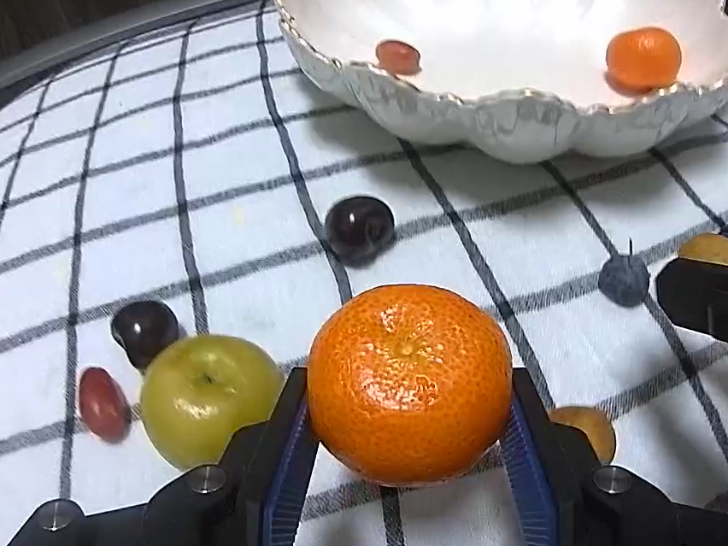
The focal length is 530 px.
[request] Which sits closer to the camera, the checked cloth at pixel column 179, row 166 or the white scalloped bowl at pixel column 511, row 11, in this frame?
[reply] It's the checked cloth.
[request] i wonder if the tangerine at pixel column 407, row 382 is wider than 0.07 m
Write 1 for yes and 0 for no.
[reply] 0
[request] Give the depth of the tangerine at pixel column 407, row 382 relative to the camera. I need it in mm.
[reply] Maybe 95 mm.
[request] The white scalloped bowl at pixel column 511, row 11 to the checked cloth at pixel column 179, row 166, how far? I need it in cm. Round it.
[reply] Roughly 27 cm in a straight line.
